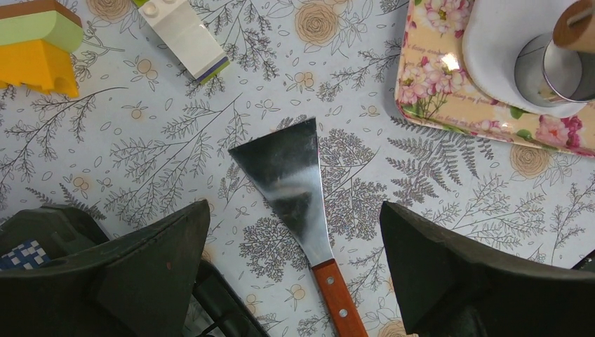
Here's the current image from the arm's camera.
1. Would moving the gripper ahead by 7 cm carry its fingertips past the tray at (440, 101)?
nope
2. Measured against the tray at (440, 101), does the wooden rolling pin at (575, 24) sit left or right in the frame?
right
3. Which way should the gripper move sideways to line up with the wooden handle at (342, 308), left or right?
right
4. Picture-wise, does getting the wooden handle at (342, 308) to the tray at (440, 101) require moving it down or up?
up
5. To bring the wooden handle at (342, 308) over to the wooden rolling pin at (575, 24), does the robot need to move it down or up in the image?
up
